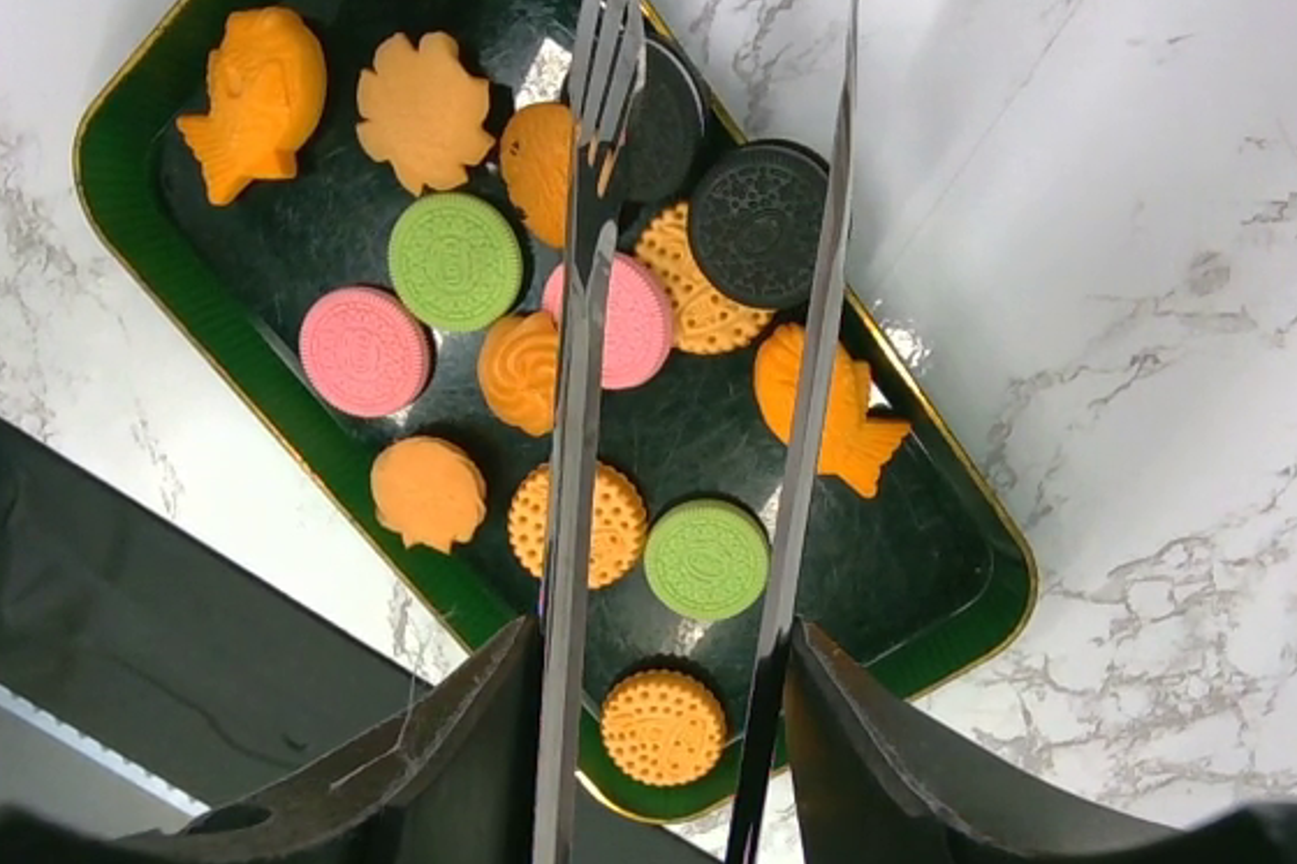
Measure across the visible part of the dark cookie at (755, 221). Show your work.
Actual size: about 4.4 cm
Endpoints: (743, 302), (767, 142)
Size in the image = sqrt((767 - 743)^2 + (302 - 142)^2) = 162 px
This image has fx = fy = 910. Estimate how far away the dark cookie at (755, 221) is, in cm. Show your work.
Distance from the camera = focal length * actual size / size in the image = 910 * 4.4 / 162 = 24.7 cm
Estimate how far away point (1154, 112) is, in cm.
26.1
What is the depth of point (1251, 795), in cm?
33.6
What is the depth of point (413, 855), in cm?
7.4
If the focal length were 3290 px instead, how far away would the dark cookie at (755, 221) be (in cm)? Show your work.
Distance from the camera = focal length * actual size / size in the image = 3290 * 4.4 / 162 = 89.4 cm
